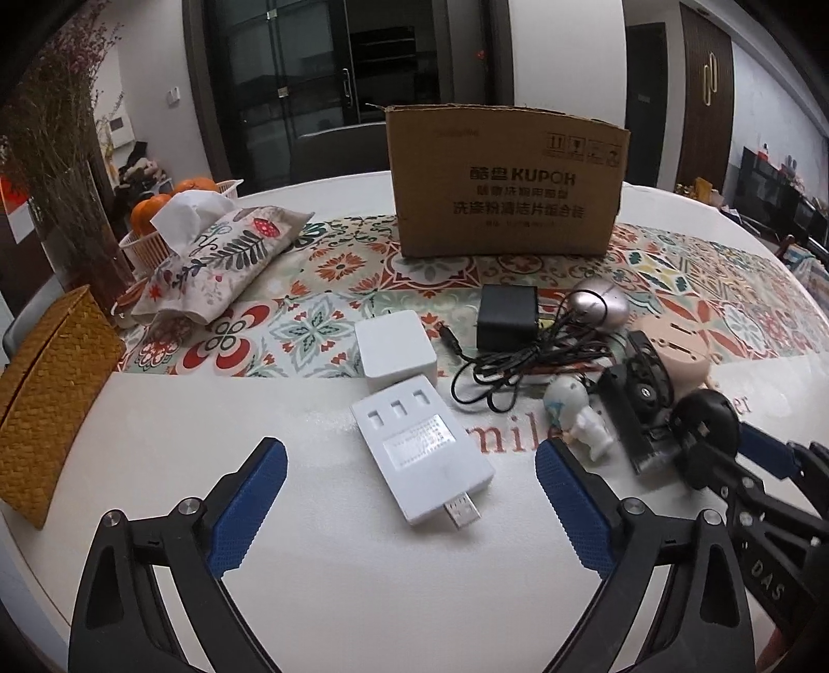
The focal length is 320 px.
### If you need the shorter item, which of the white USB adapter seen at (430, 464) or the brown cardboard box seen at (485, 180) should you not choose?
The brown cardboard box

### If a lidar swept both from the same distance, which of the brown cardboard box seen at (485, 180) or the white USB adapter would it hit with more beams?
The brown cardboard box

